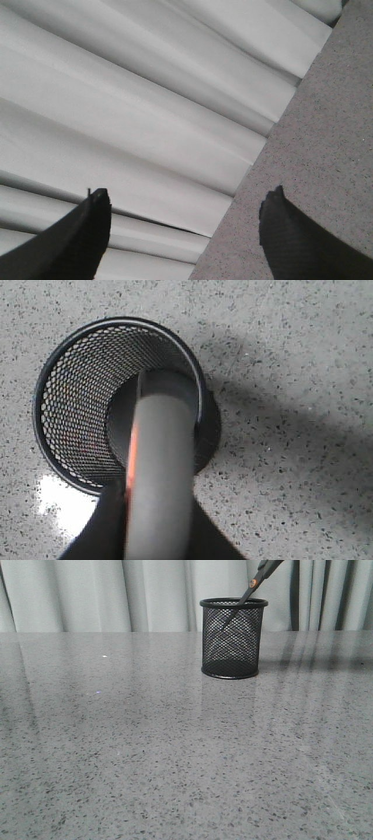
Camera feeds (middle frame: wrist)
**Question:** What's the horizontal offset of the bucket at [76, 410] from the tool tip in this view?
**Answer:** 40 millimetres left

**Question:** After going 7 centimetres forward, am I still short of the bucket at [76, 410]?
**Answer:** Yes

